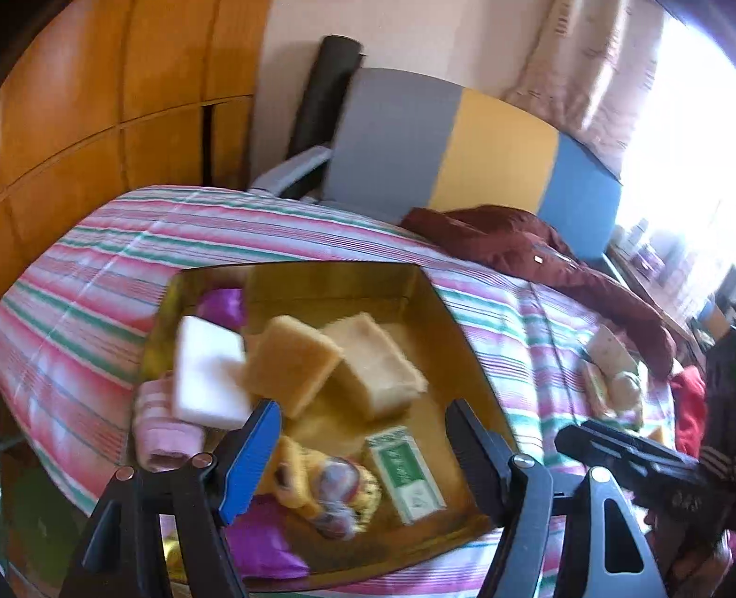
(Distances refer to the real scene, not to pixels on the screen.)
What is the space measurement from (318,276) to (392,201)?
29.02 inches

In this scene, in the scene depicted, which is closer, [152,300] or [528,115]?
[152,300]

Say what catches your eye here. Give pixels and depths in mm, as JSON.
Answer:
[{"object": "white block", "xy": [205, 376], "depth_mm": 176}, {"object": "green box", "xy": [407, 470], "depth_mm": 168}]

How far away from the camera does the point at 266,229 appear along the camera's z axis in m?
0.419

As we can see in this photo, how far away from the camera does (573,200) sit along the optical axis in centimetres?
82.0

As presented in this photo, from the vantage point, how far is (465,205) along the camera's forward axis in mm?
917

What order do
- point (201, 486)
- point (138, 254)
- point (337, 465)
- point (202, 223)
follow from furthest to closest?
point (202, 223) > point (138, 254) > point (337, 465) > point (201, 486)

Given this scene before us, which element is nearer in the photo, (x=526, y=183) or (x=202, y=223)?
(x=202, y=223)

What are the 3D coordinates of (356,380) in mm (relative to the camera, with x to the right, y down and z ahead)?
(-8, 58, 199)

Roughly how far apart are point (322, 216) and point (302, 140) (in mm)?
687

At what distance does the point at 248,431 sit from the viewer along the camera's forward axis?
0.086 meters

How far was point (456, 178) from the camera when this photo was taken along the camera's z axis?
0.881 metres

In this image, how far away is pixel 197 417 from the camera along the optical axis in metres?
0.152

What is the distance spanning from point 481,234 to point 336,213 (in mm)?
247

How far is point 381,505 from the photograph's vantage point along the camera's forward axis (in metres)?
0.176

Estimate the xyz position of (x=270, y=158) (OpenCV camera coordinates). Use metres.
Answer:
(-0.465, -0.689, 1.229)

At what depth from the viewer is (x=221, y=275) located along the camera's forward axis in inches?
10.71

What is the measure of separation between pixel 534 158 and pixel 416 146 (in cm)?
41.6
